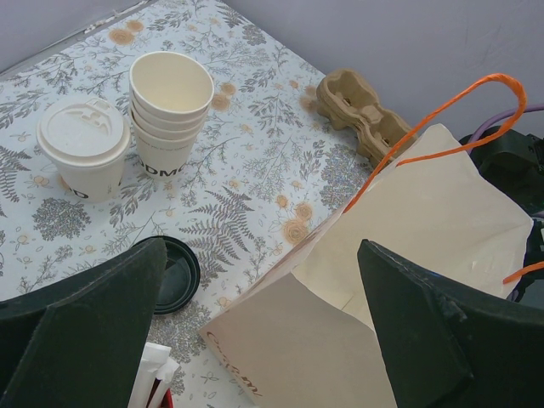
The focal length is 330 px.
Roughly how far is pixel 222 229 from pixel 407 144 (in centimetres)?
38.2

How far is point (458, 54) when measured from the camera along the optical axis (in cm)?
60.0

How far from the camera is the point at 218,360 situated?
0.393 metres

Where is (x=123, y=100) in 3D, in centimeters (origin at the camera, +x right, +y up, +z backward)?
(-22.0, 16.6, -51.5)

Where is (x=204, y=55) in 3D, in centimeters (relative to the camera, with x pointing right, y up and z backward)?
(-11.4, 28.3, -61.9)

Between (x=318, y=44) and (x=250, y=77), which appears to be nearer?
(x=250, y=77)

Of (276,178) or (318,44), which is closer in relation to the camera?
(276,178)

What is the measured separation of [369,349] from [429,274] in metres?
0.104

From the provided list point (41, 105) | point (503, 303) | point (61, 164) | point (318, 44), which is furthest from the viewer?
point (318, 44)

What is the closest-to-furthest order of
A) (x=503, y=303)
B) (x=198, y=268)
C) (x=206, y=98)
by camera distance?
(x=503, y=303), (x=206, y=98), (x=198, y=268)

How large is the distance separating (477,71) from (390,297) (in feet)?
2.167

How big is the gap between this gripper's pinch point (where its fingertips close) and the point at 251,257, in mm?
323

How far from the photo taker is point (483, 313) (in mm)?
68

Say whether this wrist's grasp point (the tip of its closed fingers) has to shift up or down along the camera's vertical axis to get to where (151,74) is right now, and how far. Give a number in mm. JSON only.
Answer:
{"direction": "up", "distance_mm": 161}

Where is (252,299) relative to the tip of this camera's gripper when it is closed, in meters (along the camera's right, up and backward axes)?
(-0.007, -0.045, -0.079)

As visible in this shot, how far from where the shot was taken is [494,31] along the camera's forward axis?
0.553 meters

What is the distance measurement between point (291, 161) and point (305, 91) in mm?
185

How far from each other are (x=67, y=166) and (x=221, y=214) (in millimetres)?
210

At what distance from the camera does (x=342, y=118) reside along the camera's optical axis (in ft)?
1.940

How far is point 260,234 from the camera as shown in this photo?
489mm

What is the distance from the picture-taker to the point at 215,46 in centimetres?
64.0

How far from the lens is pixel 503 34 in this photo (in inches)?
21.66

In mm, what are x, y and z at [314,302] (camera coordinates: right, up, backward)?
(27, -52, -183)

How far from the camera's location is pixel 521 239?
260mm

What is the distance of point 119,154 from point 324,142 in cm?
38.1

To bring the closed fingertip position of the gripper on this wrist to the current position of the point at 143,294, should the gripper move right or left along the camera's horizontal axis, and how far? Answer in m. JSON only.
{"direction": "left", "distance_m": 0.044}

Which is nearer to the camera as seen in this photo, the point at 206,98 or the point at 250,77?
the point at 206,98
